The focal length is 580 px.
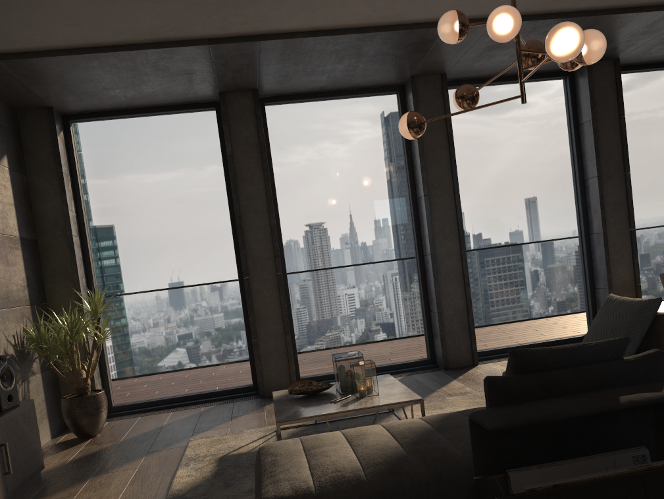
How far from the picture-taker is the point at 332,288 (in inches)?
241

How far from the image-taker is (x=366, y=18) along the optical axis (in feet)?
15.2

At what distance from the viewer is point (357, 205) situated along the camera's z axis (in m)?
6.20

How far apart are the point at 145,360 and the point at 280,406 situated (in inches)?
99.3

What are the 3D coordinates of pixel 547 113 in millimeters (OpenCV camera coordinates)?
(2361, -1485, 6527)

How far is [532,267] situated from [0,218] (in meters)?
5.21

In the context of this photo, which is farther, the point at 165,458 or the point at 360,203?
the point at 360,203

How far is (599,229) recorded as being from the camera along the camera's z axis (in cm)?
628

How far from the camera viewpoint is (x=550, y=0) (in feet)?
15.5

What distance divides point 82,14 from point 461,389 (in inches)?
160

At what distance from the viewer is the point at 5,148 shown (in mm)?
5130

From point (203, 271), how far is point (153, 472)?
2.54m

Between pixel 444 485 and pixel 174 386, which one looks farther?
pixel 174 386

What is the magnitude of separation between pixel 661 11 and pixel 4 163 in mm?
5743

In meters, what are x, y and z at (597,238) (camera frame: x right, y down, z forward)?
(2.89, -0.11, 6.33)

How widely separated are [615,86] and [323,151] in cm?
319

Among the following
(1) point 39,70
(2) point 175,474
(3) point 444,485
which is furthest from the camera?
(1) point 39,70

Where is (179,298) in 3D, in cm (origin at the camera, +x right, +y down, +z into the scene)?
(-155, 51, 592)

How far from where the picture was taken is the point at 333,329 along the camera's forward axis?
6.11 meters

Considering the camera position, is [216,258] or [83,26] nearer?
[83,26]

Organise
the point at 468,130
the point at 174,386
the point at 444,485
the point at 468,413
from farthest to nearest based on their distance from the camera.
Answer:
the point at 468,130 > the point at 174,386 > the point at 468,413 > the point at 444,485

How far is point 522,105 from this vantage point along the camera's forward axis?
6492 millimetres

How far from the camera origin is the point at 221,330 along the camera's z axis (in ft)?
19.5
